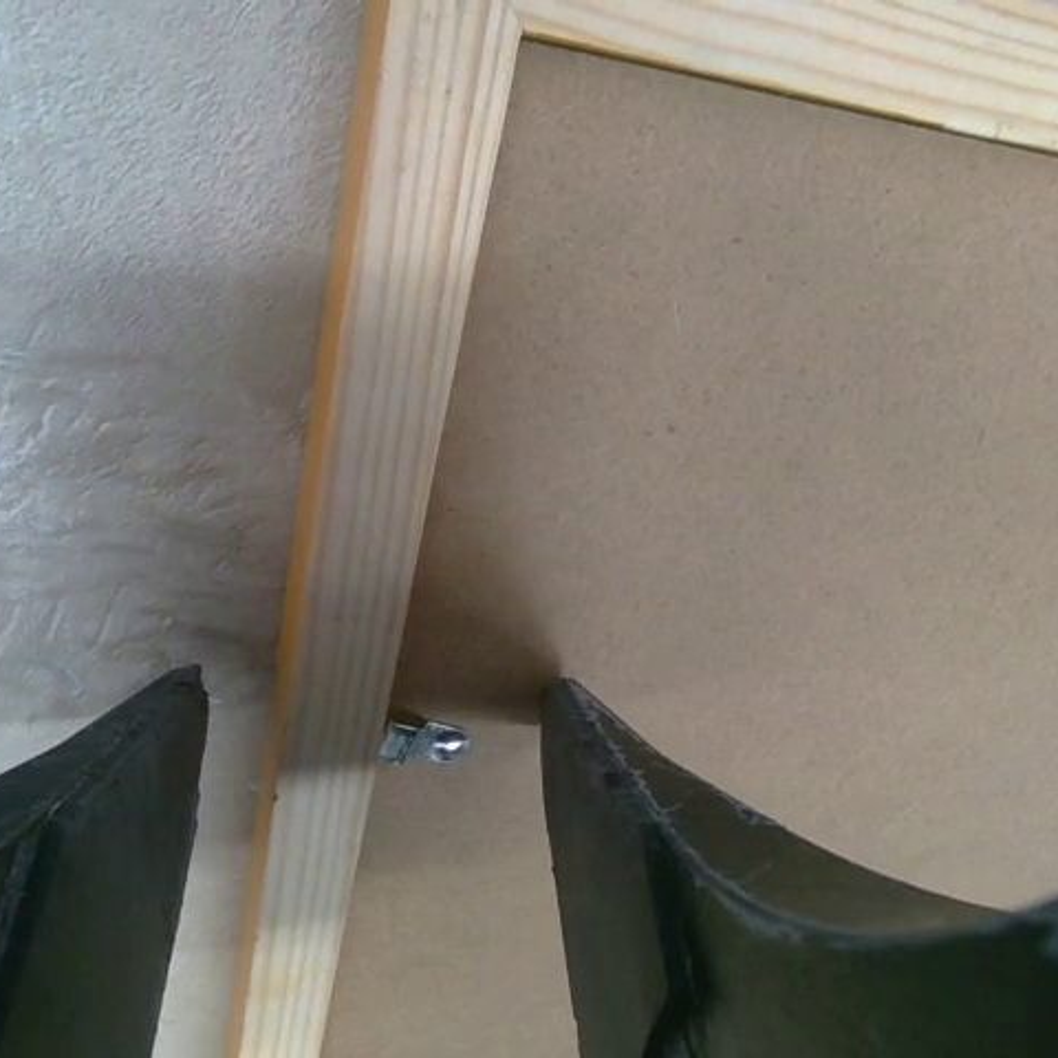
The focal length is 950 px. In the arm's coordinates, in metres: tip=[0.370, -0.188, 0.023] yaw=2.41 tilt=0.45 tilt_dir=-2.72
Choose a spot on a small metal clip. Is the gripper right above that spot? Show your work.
Small metal clip: at (419, 739)
Spot straight below the gripper: (373, 692)
Offset right in the image ≈ 0.007 m
Offset up in the image ≈ -0.009 m
Image right, in the arm's axes = (cos(yaw), sin(yaw)) = (cos(2.41), sin(2.41)) = (-0.744, 0.668)
Image up, in the arm's axes = (-sin(yaw), cos(yaw)) = (-0.668, -0.744)
Move = offset right × image right + offset up × image up = 0.007 × (-0.744, 0.668) + (-0.009) × (-0.668, -0.744) = (0.001, 0.011) m
Target = tip + move = (0.370, -0.188) + (0.001, 0.011) = (0.371, -0.177) m
Distance to move = √(0.001² + 0.011²) = 0.011 m
Lined up (within 0.02 m)? 0.011 < 0.02, so yes
